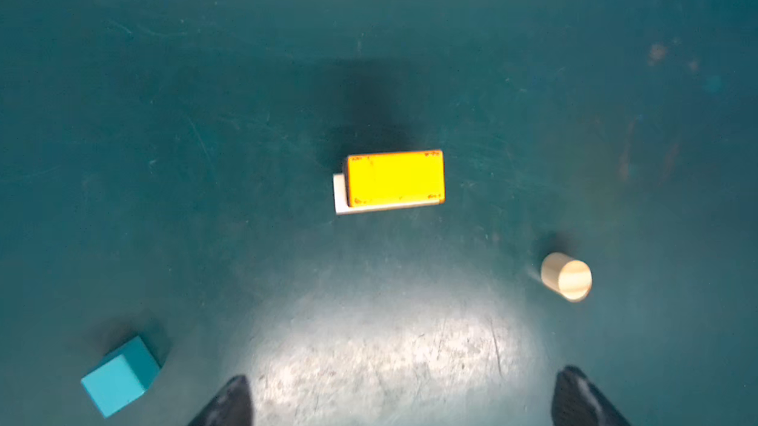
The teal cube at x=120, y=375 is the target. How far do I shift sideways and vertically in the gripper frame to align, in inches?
7.4 inches to the left, then 6.2 inches down
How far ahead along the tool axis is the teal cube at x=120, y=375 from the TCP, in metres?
approximately 0.124 metres
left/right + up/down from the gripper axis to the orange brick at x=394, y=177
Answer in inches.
0.1 inches to the left, then 1.4 inches down
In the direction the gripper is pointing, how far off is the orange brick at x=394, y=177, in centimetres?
approximately 15.2 centimetres
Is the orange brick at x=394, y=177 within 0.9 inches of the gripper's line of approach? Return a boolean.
false
